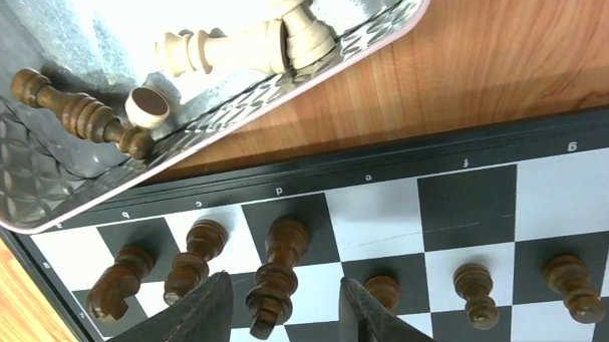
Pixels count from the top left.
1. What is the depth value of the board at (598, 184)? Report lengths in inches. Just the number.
6.1
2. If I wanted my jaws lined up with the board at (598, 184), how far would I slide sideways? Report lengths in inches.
right: 4.5
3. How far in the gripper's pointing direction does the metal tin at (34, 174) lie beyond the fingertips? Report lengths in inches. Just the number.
2.1
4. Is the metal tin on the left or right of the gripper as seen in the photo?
left
